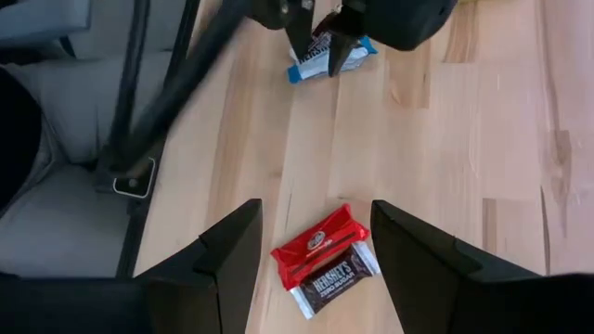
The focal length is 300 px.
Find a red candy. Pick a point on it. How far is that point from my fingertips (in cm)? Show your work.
Where the fingertips would meet: at (324, 217), depth ≈ 10.9 cm
Red candy: at (329, 237), depth ≈ 25.4 cm
Ahead = object depth − fingertip depth = 25.4 − 10.9 = 14.5 cm
Right of the fingertips ≈ 1.8 cm
Down from the fingertips ≈ 4.2 cm
Total distance = √(ahead² + right² + down²) = √(14.5² + 1.8² + 4.2²) = 15.2 cm
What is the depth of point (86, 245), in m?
0.342
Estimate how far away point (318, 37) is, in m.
0.314
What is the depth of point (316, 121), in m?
0.304
